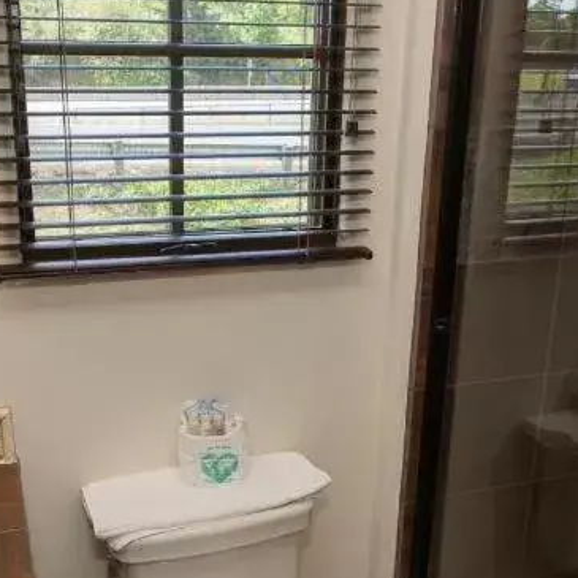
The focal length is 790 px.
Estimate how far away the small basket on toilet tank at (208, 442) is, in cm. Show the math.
Endpoints: (213, 398), (213, 486)
Real span ~ 18.8 cm
Apparent span = 486 - 398 = 88 px
Depth = focal length * real span / apparent span = 790 * 18.8 / 88 = 168.8 cm
